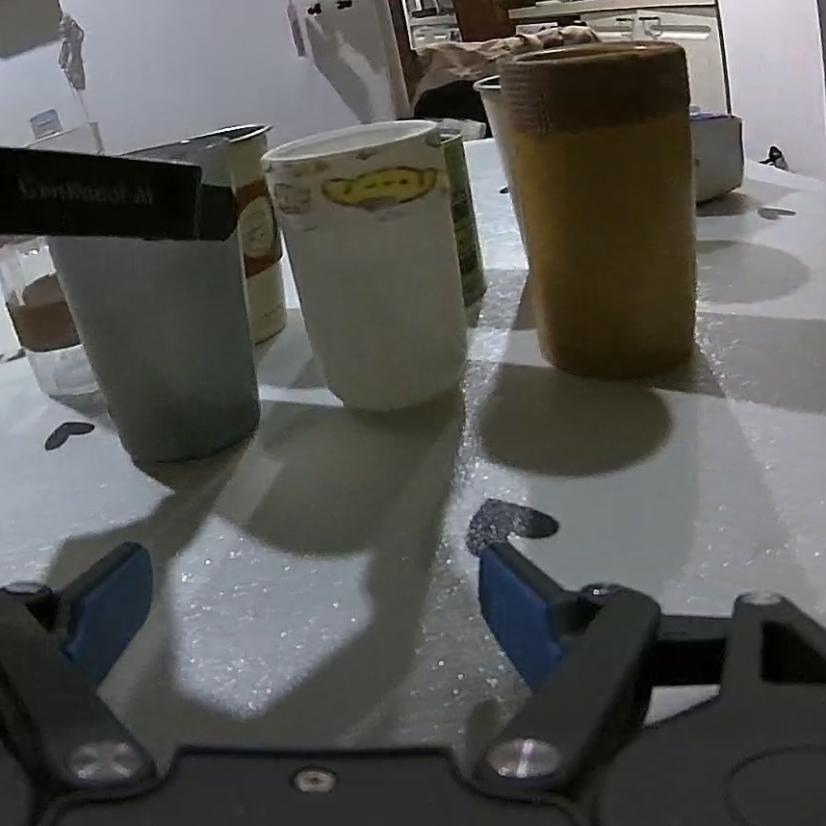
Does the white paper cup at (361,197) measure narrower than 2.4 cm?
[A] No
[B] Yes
A
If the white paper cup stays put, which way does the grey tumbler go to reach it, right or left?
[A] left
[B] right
B
